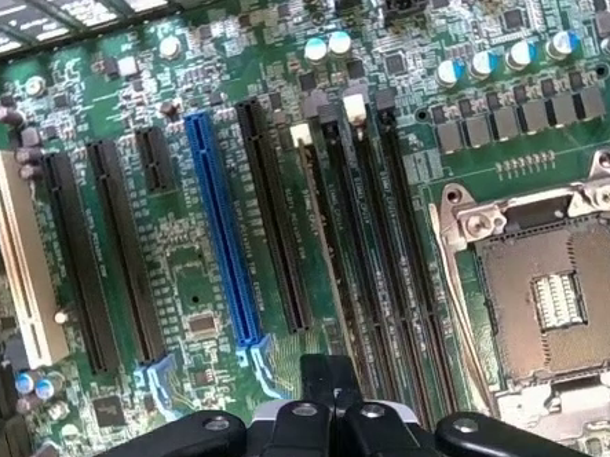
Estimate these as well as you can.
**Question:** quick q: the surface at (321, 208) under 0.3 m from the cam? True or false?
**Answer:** True

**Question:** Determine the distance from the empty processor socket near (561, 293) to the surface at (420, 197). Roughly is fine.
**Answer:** Approximately 6 cm.

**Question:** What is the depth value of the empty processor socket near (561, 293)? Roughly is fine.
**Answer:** Its depth is about 21 cm.

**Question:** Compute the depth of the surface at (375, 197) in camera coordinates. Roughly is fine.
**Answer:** The depth is 20 cm.

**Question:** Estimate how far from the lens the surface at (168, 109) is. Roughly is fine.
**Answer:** It's 21 cm away.

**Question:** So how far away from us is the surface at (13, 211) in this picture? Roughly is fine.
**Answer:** Close to 20 cm.

